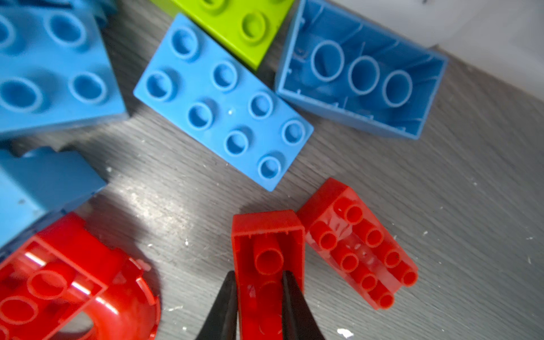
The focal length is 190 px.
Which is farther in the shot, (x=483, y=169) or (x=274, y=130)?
(x=483, y=169)

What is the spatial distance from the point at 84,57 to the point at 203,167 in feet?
0.18

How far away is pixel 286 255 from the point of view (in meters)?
0.10

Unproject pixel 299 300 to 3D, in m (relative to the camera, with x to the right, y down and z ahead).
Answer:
(0.015, 0.046, 0.072)

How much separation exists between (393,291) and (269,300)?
0.219 feet

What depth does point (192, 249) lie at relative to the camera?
0.10 metres

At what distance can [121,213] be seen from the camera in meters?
0.10

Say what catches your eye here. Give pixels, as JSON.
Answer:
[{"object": "small red brick", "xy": [266, 232]}]

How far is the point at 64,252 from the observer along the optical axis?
72mm

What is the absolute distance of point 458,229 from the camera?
123mm

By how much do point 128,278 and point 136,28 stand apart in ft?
0.35

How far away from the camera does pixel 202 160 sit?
94 mm

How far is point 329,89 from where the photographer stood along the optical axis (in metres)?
0.09

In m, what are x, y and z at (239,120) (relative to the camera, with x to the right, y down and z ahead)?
(-0.008, -0.018, 0.074)

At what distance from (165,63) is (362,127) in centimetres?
8.4

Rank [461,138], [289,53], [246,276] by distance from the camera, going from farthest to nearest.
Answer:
[461,138] → [246,276] → [289,53]

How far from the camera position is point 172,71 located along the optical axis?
0.07 meters

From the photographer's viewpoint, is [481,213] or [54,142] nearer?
[54,142]
